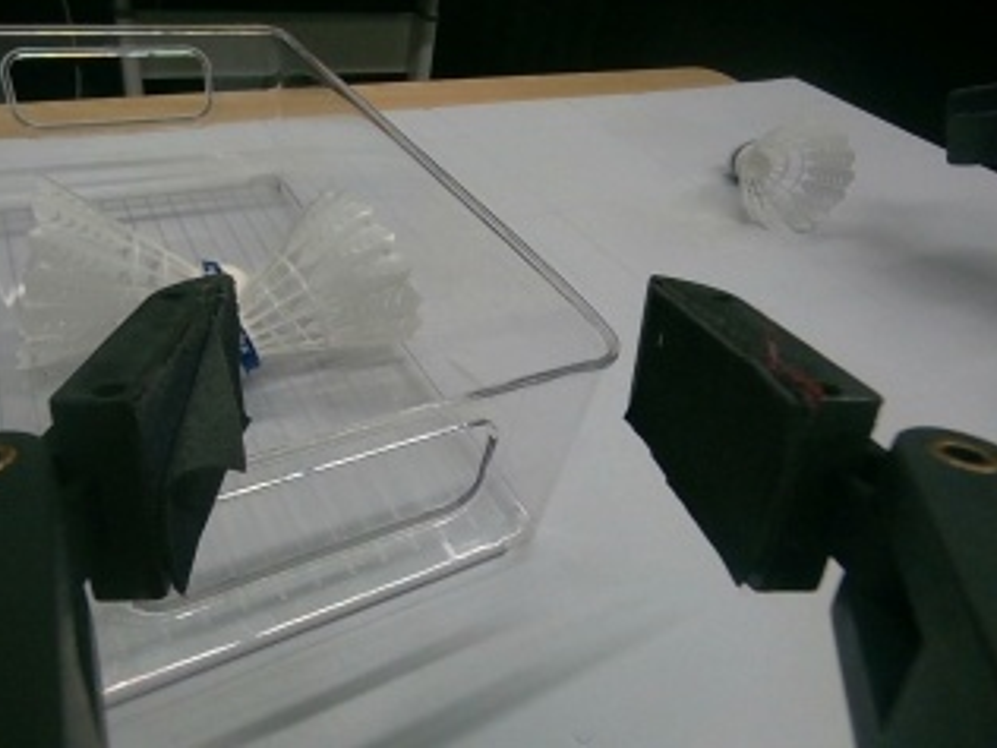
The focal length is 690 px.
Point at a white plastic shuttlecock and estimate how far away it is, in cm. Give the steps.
Location: (793, 165)
Endpoints: (773, 129), (819, 220)
Apparent span = sqrt((819 - 773)^2 + (220 - 129)^2) = 102 px
Physical span: about 6.0 cm
Distance = focal length * physical span / apparent span = 690 * 6.0 / 102 = 40.6 cm
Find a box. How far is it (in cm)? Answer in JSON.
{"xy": [408, 437], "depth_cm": 14.5}
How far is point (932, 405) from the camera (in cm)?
29.8
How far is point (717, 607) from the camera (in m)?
0.206
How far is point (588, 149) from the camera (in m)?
0.460
